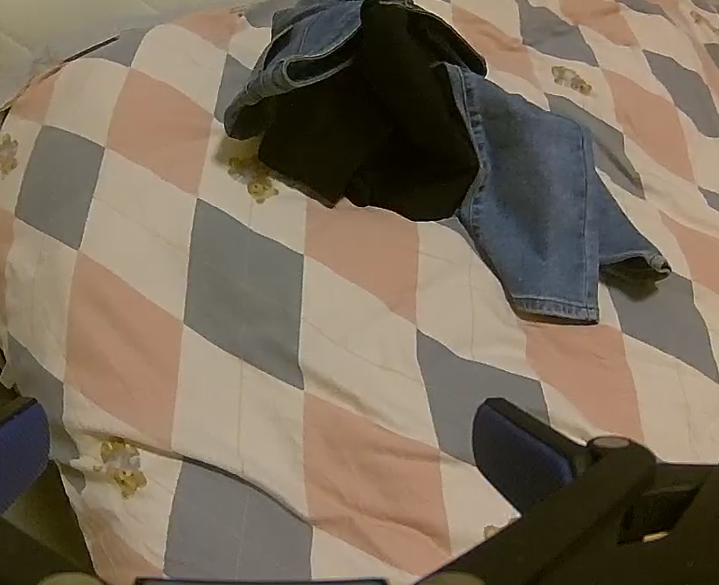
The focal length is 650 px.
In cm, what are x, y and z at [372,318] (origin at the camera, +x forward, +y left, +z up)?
(62.1, -1.2, -2.4)

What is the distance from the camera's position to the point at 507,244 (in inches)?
27.01

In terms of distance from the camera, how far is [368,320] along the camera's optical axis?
62.1cm

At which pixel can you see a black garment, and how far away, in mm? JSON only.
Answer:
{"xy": [372, 127], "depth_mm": 649}

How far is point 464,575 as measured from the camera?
0.07m

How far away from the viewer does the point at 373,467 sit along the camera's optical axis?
0.54 m

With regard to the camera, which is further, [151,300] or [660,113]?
[660,113]

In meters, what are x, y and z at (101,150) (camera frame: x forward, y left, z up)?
(0.692, 0.293, 0.162)

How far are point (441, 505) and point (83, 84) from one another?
0.66 m

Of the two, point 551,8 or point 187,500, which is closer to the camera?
point 187,500

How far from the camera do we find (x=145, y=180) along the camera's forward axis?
0.67m

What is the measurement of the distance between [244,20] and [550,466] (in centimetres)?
93.5

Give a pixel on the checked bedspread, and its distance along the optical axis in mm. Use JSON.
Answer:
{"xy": [276, 301], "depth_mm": 621}

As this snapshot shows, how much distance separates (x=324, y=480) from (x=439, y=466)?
0.10m

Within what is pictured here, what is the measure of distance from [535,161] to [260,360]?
34.9cm

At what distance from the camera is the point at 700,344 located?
631mm

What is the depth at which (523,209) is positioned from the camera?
0.68m

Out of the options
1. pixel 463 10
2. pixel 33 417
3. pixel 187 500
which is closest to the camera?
pixel 33 417

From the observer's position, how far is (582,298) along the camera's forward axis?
0.65 metres
